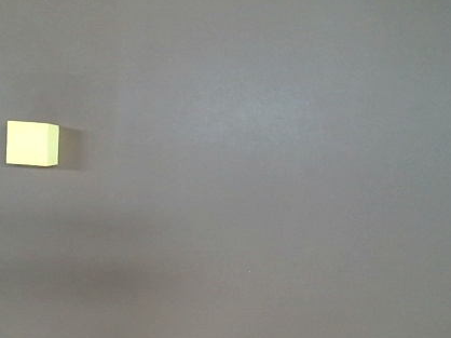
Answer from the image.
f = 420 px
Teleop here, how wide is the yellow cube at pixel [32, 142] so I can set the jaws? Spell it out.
Seventy-two millimetres
